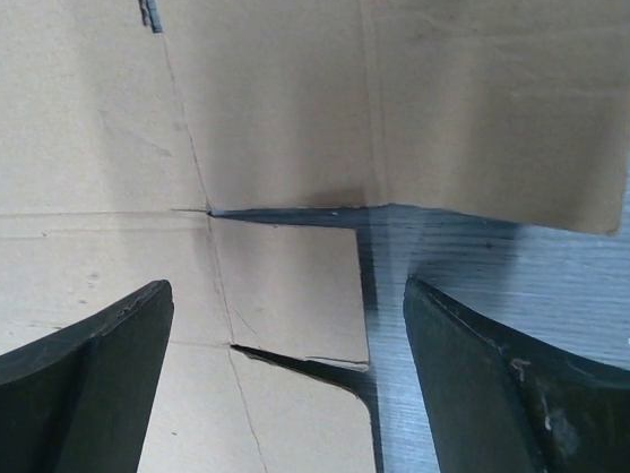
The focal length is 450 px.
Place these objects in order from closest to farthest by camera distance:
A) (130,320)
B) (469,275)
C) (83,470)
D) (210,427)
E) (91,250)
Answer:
(83,470) → (130,320) → (469,275) → (91,250) → (210,427)

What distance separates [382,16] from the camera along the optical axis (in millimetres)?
115

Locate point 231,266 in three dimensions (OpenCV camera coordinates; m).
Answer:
(-0.032, 0.011, 0.168)

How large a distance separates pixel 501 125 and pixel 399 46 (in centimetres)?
3.4

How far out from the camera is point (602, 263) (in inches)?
5.13

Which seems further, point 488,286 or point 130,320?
point 488,286

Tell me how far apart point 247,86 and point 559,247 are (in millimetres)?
103

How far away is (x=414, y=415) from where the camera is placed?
0.587ft

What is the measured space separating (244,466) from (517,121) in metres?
0.207

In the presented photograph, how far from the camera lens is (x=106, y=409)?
0.314 ft

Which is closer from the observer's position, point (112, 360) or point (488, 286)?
point (112, 360)

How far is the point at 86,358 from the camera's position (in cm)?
8.6

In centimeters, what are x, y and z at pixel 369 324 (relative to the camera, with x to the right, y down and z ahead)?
(2.0, 3.2, 16.4)

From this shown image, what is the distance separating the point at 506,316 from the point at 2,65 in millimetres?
196

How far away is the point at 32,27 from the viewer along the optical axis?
14.4 cm

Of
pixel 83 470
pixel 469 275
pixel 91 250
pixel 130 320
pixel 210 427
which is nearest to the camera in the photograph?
pixel 83 470

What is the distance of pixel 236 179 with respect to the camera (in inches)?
5.90

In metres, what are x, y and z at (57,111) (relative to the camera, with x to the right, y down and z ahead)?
(-0.095, -0.046, 0.157)

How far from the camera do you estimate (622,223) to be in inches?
4.87

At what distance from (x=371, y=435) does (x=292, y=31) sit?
160 mm

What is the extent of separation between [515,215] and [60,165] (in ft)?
0.536

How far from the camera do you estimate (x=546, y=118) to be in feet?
0.378

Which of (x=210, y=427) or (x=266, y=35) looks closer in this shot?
(x=266, y=35)
